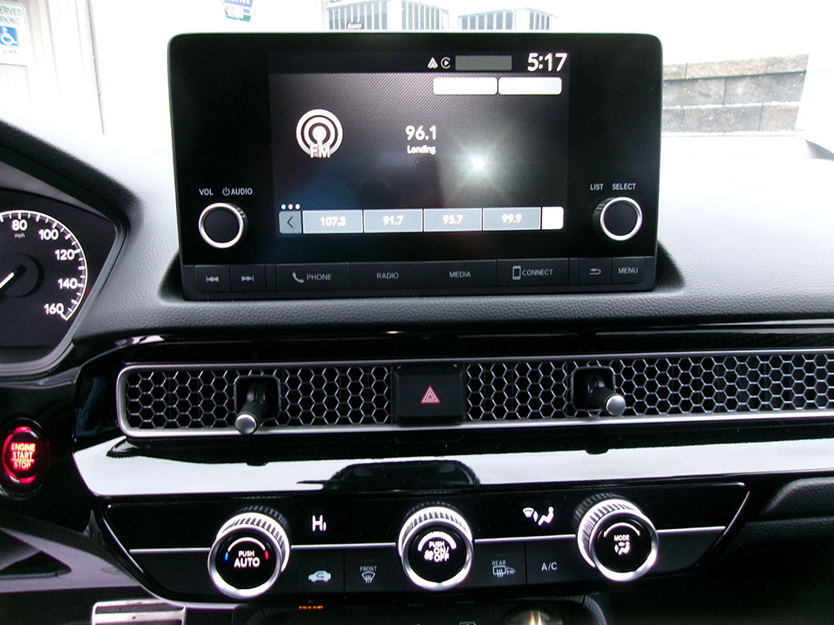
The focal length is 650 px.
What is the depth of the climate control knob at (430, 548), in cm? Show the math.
Edges: (435, 506), (435, 590)
Actual span ≈ 4.0 cm
Apparent span = 590 - 506 = 84 px
Depth = focal length · actual span / apparent span = 650 · 4.0 / 84 = 31.0 cm
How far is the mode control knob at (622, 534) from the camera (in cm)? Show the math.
Edges: (617, 498), (617, 582)
Actual span ≈ 4.0 cm
Apparent span = 582 - 498 = 84 px
Depth = focal length · actual span / apparent span = 650 · 4.0 / 84 = 31.0 cm
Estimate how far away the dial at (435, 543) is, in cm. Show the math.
Edges: (436, 505), (436, 590)
Actual span ≈ 4.0 cm
Apparent span = 590 - 505 = 85 px
Depth = focal length · actual span / apparent span = 650 · 4.0 / 85 = 30.6 cm
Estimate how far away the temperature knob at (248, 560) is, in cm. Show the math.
Edges: (247, 511), (247, 599)
Actual span ≈ 4.1 cm
Apparent span = 599 - 511 = 88 px
Depth = focal length · actual span / apparent span = 650 · 4.1 / 88 = 30.3 cm
